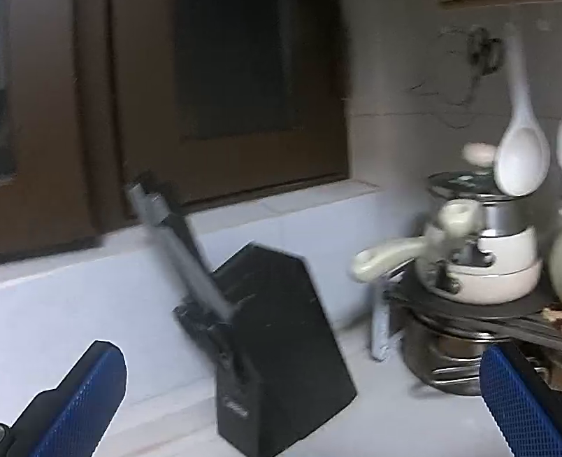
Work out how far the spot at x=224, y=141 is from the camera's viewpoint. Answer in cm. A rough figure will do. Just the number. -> 55
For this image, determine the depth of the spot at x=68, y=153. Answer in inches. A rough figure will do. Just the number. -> 15
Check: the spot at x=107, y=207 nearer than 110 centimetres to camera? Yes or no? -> yes
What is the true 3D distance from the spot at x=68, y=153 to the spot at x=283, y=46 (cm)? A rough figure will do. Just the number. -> 34
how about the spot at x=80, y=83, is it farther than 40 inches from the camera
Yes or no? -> no
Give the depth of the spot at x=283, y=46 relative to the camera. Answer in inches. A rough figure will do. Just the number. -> 23
